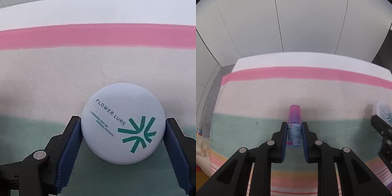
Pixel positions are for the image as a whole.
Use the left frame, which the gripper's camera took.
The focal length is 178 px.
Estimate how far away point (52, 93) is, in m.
0.162
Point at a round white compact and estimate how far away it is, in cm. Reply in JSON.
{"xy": [123, 122], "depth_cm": 10.8}
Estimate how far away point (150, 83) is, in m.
0.162
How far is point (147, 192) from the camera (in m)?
0.117
